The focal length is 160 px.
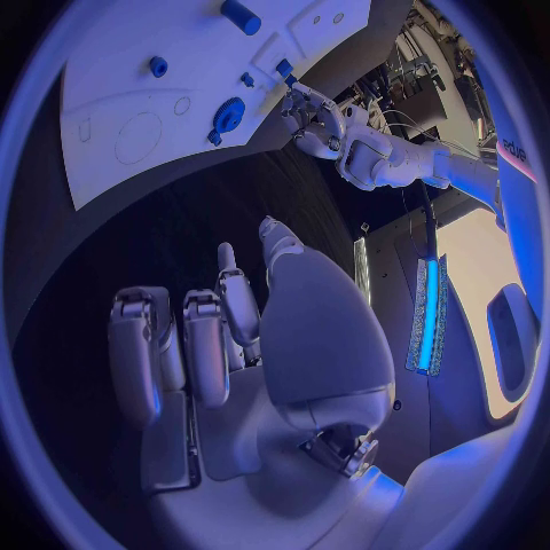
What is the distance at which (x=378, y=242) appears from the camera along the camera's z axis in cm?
221.9

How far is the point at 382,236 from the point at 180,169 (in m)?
2.895

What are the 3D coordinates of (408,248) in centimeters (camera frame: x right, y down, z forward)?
(197.9, -30.9, 168.2)

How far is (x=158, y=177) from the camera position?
23.2 centimetres

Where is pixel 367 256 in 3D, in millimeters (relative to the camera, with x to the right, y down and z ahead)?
(1605, -251, 2266)

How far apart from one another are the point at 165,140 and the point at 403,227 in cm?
293.9

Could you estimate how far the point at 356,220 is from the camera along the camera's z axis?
8.253 ft

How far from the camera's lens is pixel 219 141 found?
0.246m

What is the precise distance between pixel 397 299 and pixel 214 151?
6.821ft

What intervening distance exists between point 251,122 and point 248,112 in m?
0.046

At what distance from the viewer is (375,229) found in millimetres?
2430

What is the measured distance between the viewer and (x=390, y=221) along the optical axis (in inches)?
87.43

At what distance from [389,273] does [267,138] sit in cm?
211.6

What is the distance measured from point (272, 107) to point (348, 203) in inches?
104.42

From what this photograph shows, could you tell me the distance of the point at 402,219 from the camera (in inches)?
79.26

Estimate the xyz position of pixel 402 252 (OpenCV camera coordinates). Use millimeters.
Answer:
(1896, -256, 1729)

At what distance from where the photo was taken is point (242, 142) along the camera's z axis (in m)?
0.370

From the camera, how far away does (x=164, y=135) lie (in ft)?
0.506
